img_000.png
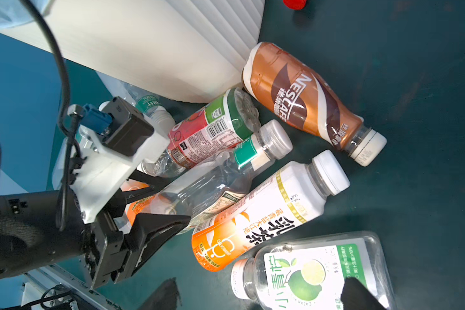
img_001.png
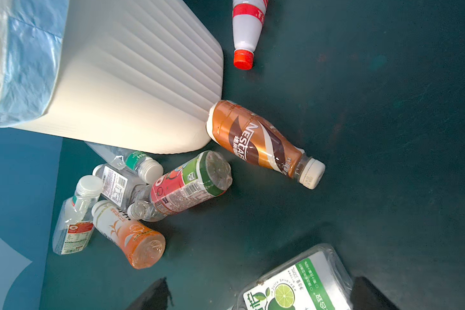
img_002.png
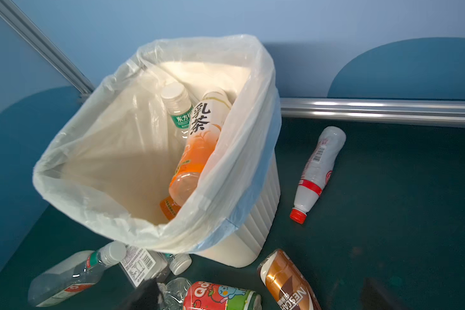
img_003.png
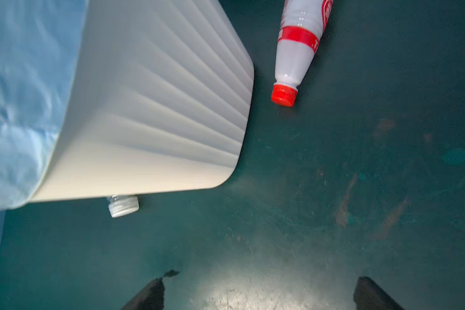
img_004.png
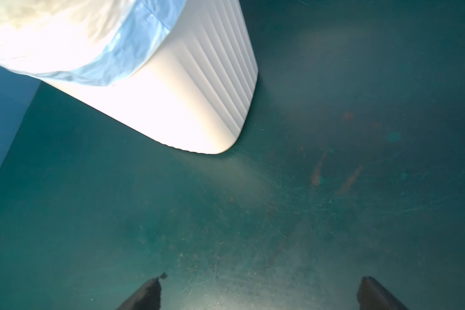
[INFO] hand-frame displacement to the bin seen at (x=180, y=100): Left: 3 in, up: 2 in, forward: 7 in.
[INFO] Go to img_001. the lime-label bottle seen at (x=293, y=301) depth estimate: 9 in.
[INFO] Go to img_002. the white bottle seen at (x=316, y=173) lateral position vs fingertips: Right: 5 in.
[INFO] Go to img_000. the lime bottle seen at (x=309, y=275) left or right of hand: Right.
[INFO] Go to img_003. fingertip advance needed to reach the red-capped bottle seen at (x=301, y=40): 8 in.
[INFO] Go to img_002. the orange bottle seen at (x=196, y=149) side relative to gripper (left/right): Left.
